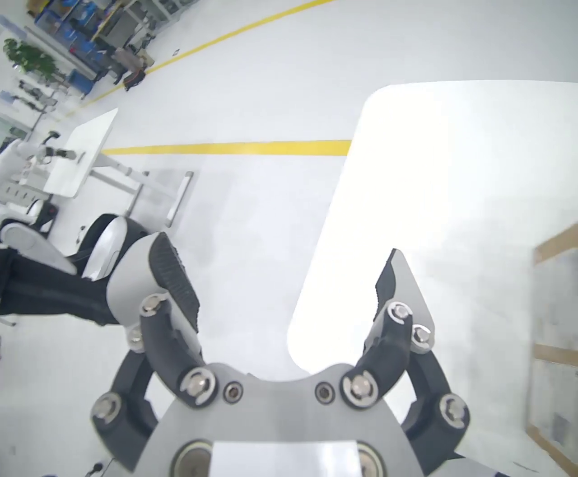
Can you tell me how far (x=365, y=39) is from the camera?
1299mm

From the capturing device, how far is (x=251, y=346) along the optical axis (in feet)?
3.508

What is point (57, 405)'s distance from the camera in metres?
1.757

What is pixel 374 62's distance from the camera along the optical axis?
3.999 feet

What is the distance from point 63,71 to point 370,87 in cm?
640.0

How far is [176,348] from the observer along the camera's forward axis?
2.64 inches

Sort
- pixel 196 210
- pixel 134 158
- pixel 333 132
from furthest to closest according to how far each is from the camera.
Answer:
pixel 134 158, pixel 196 210, pixel 333 132

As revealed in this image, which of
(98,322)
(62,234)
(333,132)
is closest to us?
(98,322)

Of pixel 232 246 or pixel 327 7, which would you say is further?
pixel 327 7

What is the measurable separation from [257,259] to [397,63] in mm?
1353

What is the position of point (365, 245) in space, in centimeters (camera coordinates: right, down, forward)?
(14.9, 0.8, 38.1)

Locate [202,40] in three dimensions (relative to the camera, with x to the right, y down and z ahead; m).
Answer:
(-0.938, -2.397, 2.426)

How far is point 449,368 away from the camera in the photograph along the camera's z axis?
280mm

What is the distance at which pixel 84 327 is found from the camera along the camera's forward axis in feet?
6.045

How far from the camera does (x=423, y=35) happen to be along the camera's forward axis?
1.119 metres

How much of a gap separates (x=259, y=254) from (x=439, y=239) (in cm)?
94.7

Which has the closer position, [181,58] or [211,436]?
[211,436]

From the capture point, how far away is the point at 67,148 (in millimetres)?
1516

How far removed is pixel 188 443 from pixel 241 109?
1969 millimetres

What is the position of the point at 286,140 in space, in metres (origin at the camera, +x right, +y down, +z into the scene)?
(0.038, -0.635, 1.353)

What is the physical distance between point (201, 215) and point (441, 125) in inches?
56.33

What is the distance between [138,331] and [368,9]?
2.192 metres

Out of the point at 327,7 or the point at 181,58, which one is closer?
the point at 327,7
